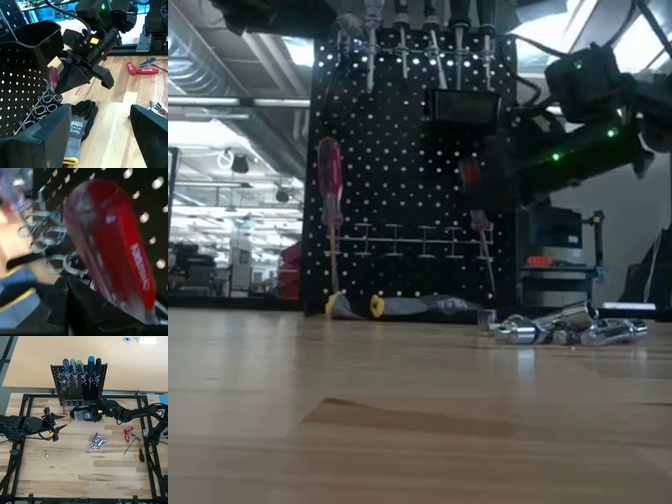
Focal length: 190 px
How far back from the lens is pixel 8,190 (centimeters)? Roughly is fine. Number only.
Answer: 21
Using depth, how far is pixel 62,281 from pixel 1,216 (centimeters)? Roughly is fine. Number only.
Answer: 42
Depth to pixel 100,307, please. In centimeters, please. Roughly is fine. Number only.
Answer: 7
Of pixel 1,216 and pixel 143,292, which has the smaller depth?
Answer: pixel 143,292
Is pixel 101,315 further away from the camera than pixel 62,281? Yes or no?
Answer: No
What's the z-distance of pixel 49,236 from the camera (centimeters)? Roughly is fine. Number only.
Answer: 25
